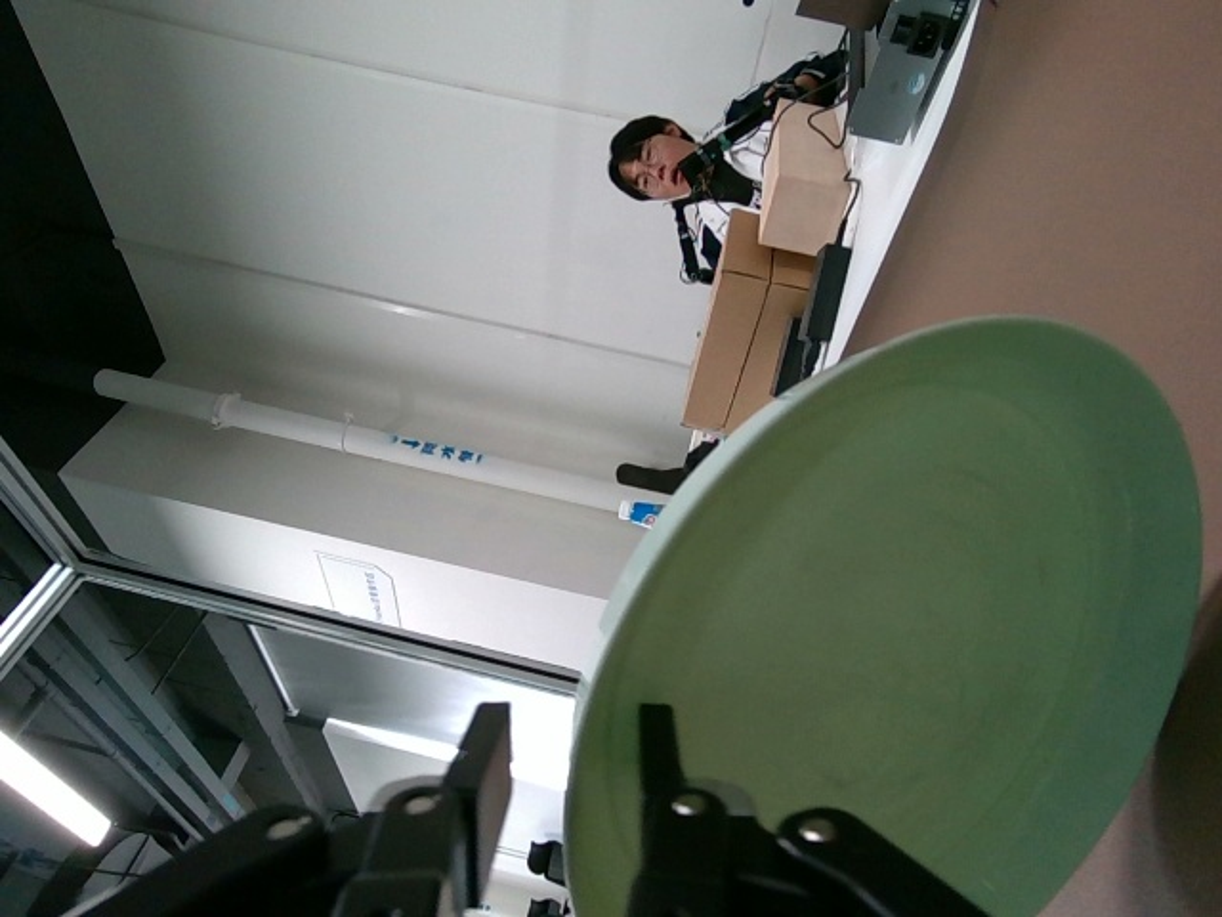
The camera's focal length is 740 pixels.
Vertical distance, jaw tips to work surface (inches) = 6.3
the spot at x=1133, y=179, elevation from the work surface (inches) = 0.0
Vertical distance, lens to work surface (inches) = 6.0
